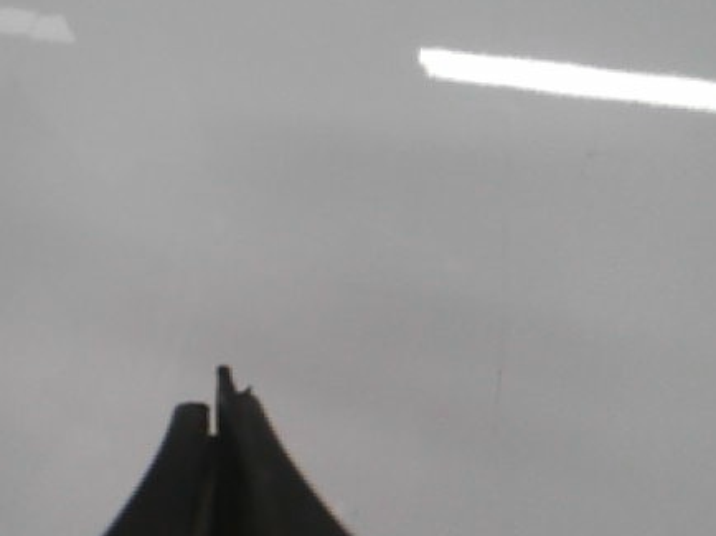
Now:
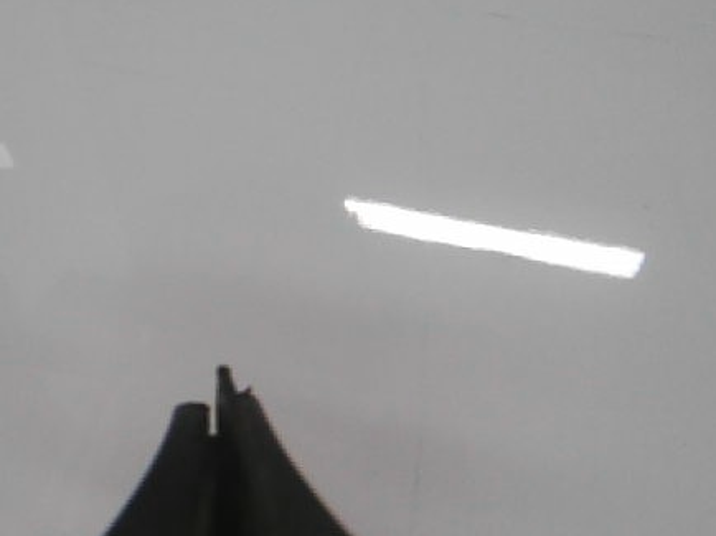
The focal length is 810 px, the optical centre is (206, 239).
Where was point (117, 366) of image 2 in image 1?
[194, 277]
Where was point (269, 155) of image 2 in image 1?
[335, 49]
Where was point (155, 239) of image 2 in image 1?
[221, 147]
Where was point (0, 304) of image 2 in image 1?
[74, 221]
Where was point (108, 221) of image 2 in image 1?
[171, 131]
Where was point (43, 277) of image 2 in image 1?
[113, 192]
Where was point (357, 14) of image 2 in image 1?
out of view
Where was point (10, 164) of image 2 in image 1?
[68, 78]
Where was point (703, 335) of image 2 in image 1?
out of view
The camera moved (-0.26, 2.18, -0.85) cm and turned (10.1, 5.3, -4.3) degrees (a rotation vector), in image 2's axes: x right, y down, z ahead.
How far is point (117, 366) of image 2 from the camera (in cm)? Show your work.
Same point in image 1: (194, 277)
Lens distortion: small
Without the rotation = (194, 277) rotated by (-10.1, -5.3, 4.3) degrees = (109, 420)
Parallax in y = 420 − 366 = 54 px
Pixels from centre = 420 − 239 = 181 px
Depth = (focal length × move down − pixels from centre × move ahead) ÷ parallax = (810 × 2.18 − 181 × (-0.85)) ÷ 54 = (1765.8 − (-153.85)) ÷ 54 = 1919.65 ÷ 54 = 35.5 cm
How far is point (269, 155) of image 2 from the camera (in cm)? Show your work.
Same point in image 1: (335, 49)
Lens distortion: small
Without the rotation = (335, 49) rotated by (-10.1, -5.3, 4.3) degrees = (265, 203)
Parallax in y = 203 − 155 = 48 px
Pixels from centre = 203 − 239 = -36 px
Depth = (focal length × move down − pixels from centre × move ahead) ÷ parallax = (810 × 2.18 − (-36) × (-0.85)) ÷ 48 = (1765.8 − 30.6) ÷ 48 = 1735.2 ÷ 48 = 36.1 cm
